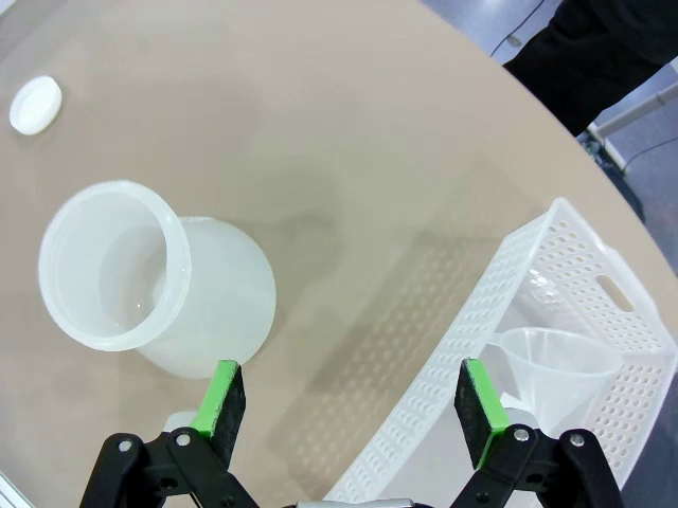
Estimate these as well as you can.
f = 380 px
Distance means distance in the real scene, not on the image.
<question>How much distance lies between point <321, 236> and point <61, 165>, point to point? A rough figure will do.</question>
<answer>0.22 m</answer>
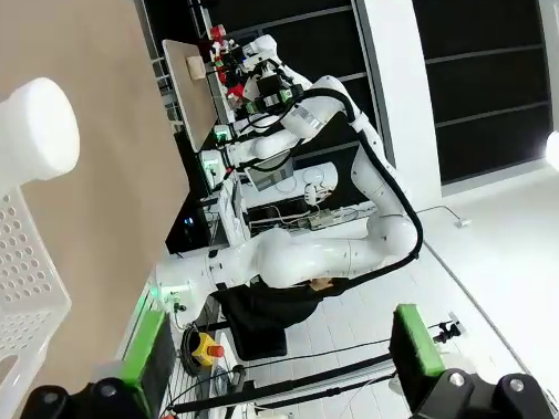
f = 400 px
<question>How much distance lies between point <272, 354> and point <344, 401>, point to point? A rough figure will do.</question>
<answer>0.66 m</answer>
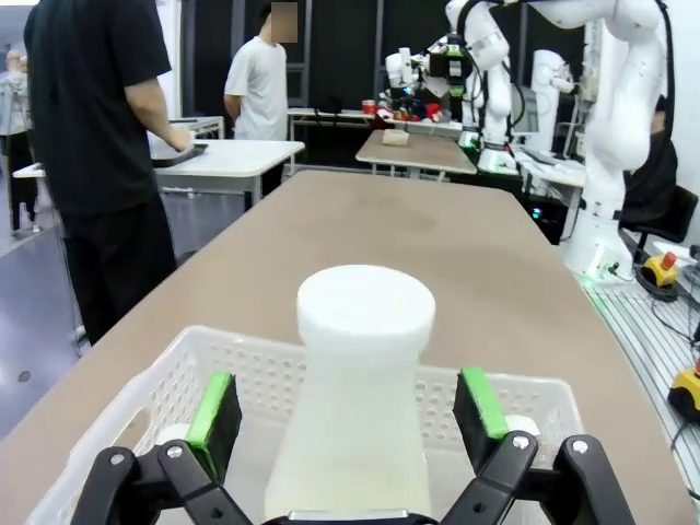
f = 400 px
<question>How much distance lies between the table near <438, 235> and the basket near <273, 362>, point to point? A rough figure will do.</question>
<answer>0.48 m</answer>
